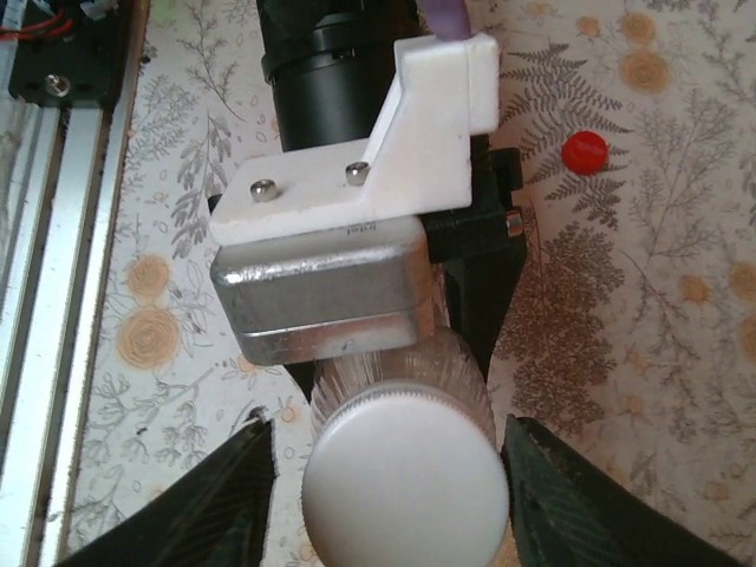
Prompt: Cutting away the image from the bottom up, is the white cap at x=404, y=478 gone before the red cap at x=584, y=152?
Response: yes

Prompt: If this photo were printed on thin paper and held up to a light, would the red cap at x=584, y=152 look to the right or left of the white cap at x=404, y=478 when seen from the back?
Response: left

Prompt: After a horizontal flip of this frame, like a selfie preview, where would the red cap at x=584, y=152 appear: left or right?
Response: left

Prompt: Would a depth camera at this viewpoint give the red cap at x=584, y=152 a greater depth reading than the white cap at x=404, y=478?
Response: yes

